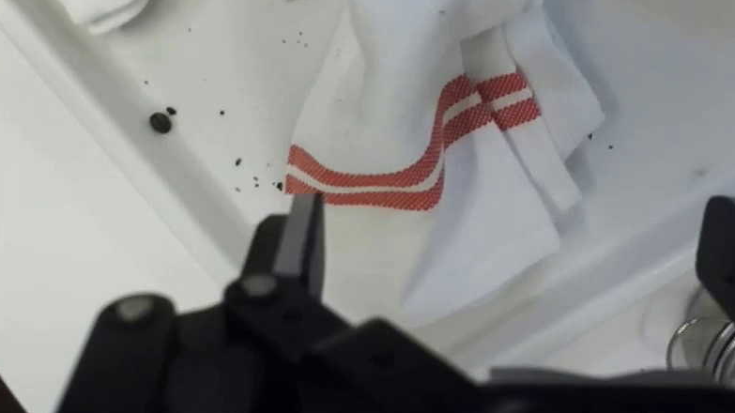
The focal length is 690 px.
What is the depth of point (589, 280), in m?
0.342
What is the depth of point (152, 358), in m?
0.094
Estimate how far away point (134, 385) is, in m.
0.089
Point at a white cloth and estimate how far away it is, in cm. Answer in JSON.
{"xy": [402, 148], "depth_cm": 27.3}
